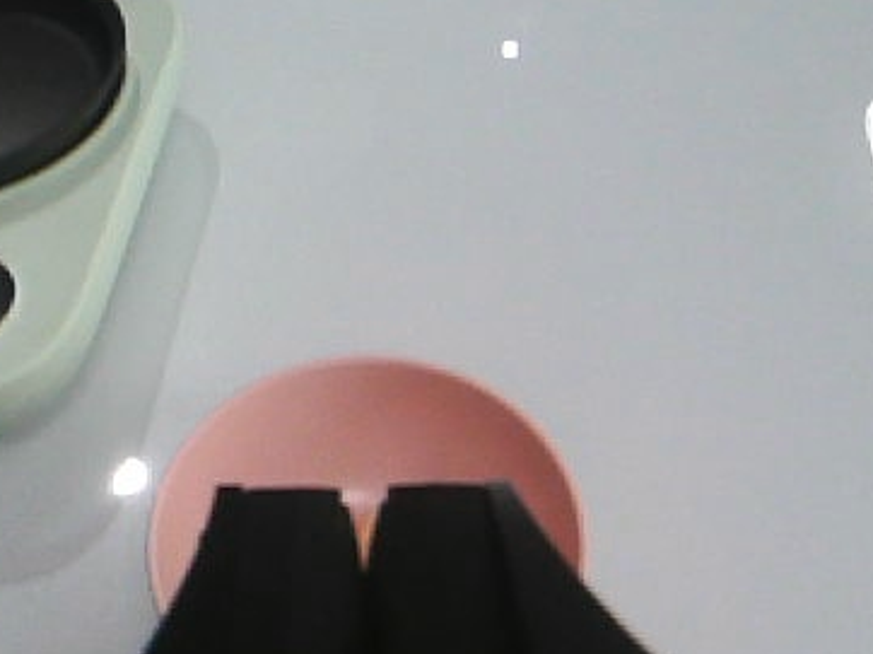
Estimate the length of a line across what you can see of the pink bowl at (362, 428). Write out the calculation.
Physical span ≈ 13.1 cm
Edge pixels: (157, 494), (555, 454)
Span in pixels = √((555 - 157)² + (494 - 454)²) = 400 px
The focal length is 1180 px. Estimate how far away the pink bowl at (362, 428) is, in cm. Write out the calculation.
Depth = focal length · physical span / span in pixels = 1180 · 13.1 / 400 = 38.6 cm
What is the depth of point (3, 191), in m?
0.469
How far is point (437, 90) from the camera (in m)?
0.609
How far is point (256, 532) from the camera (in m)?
0.108
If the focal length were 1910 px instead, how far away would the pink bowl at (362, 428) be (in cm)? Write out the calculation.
Depth = focal length · physical span / span in pixels = 1910 · 13.1 / 400 = 62.6 cm
